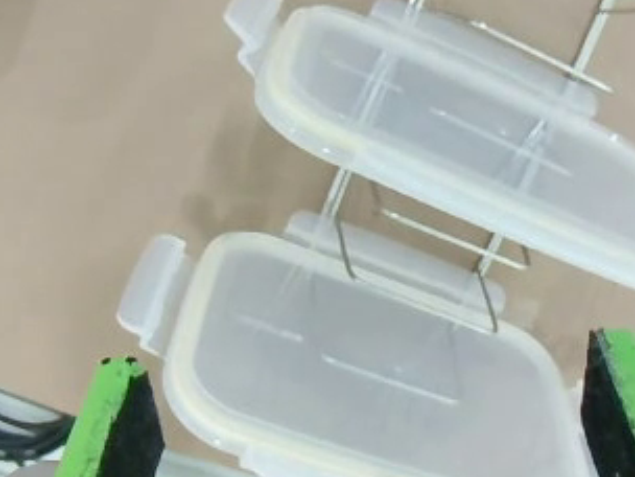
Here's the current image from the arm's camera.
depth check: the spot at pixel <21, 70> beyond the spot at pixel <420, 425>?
Yep.
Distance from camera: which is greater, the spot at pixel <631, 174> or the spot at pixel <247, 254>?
spot at pixel <247, 254>
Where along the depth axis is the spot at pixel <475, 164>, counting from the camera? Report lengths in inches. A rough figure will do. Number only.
10
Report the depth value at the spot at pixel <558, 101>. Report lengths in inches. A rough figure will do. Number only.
15
